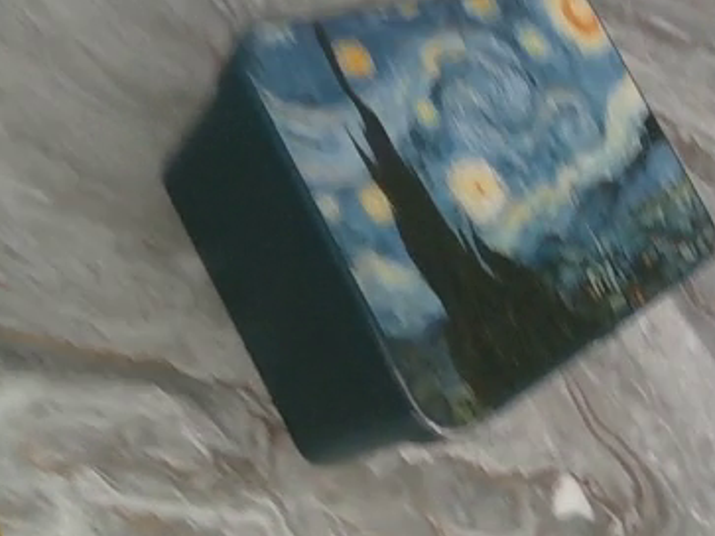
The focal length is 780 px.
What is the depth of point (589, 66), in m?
0.30
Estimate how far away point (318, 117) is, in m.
0.22
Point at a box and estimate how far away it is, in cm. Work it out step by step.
Pixel: (450, 217)
Opposite edges: (340, 9), (531, 385)
Size in the image = sqrt((531 - 340)**2 + (385 - 9)**2) = 422 px
Real size ~ 12.8 cm
Depth = focal length * real size / size in the image = 780 * 12.8 / 422 = 23.7 cm
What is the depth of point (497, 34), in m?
0.28
